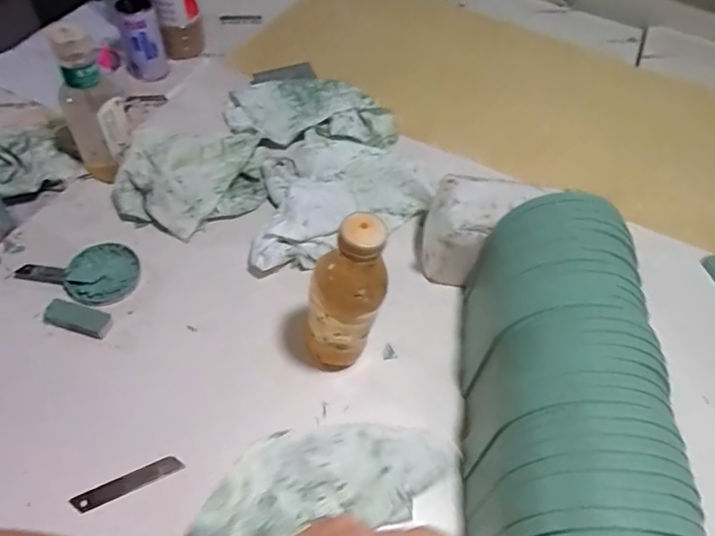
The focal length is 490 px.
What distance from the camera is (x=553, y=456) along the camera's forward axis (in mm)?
371

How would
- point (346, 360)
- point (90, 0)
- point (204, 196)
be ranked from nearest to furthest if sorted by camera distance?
point (346, 360)
point (204, 196)
point (90, 0)

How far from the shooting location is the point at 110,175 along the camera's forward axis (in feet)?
2.17

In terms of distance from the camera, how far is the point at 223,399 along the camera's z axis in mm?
522

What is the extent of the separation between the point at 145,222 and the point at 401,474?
443 millimetres

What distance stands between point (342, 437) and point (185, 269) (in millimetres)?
289

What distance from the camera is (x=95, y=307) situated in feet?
1.81

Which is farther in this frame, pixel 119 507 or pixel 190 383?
pixel 190 383

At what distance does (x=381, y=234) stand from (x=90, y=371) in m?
0.36

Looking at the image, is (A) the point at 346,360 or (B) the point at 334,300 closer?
(B) the point at 334,300

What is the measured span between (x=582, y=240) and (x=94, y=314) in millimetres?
512

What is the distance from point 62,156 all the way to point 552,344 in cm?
65.9

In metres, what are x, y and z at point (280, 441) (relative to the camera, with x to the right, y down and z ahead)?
(-0.070, 0.158, 0.446)

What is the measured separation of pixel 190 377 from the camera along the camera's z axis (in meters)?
0.53

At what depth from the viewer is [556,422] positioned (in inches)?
15.03

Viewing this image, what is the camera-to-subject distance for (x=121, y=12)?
755 millimetres

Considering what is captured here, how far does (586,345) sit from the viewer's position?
1.323 ft

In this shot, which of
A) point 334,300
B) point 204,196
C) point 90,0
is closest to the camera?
point 334,300

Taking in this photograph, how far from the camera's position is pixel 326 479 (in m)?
0.45

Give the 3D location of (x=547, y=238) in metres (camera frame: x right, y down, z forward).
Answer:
(0.176, -0.027, 0.466)

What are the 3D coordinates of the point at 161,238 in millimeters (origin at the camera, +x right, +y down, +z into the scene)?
(-251, -38, 622)

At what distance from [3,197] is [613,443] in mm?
720

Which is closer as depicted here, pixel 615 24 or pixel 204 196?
pixel 204 196
